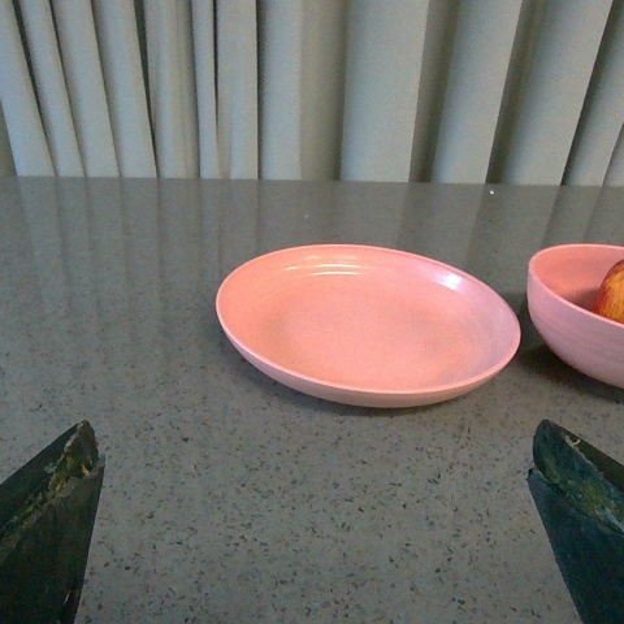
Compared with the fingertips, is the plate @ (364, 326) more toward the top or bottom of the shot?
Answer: top
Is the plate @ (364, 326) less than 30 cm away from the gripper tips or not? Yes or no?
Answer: yes
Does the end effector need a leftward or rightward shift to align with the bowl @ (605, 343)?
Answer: right
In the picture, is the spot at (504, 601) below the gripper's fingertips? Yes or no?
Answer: yes
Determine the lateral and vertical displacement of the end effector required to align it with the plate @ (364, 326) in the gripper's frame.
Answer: right by 6.3 cm, then down by 11.1 cm
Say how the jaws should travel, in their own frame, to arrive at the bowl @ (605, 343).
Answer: right by 16.9 cm, then down by 7.4 cm, then forward by 14.5 cm
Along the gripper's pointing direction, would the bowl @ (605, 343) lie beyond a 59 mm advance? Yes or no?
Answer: yes
